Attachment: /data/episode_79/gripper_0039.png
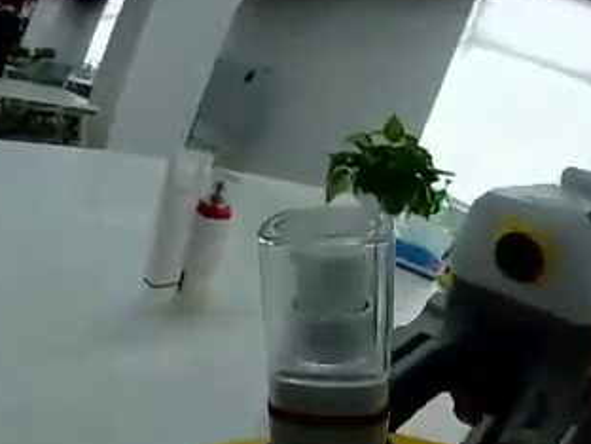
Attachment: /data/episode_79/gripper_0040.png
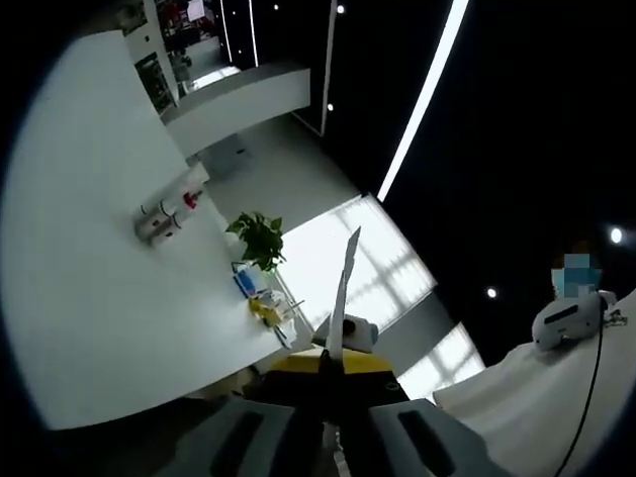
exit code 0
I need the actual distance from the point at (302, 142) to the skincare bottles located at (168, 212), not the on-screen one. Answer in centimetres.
349.0 centimetres

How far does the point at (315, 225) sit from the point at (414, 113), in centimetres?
190.3 centimetres

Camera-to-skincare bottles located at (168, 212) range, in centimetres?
33.2 centimetres

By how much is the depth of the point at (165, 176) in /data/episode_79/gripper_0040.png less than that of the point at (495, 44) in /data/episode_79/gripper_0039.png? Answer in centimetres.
177.1 centimetres

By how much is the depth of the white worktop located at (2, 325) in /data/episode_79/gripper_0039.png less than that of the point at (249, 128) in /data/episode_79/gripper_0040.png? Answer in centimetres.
313.7 centimetres

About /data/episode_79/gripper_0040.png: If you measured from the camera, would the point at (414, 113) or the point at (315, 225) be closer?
the point at (414, 113)

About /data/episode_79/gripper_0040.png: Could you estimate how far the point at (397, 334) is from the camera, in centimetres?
242.0 centimetres

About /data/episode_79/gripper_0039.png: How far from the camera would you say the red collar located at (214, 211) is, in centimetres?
43.9 centimetres

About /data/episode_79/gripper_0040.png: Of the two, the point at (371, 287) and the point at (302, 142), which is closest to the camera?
the point at (371, 287)

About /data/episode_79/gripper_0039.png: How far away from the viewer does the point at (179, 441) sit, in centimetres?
26.5 centimetres

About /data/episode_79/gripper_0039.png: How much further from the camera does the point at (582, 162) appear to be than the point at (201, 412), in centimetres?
172.9 centimetres

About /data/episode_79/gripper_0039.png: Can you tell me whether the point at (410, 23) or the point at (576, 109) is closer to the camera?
the point at (576, 109)

